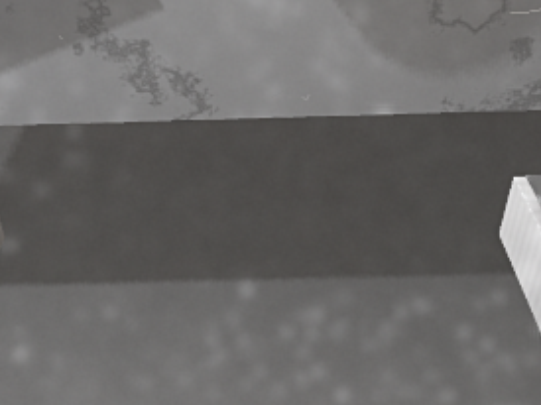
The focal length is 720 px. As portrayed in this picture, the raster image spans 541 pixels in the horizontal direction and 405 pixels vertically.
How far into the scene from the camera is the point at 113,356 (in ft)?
2.344

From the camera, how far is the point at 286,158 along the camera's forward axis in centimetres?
92.4

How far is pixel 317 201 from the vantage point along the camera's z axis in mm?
866

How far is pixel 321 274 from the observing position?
78.6cm

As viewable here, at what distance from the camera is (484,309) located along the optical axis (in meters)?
0.751

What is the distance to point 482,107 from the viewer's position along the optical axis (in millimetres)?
418

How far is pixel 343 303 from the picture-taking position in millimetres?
758

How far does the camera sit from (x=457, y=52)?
1.284 ft
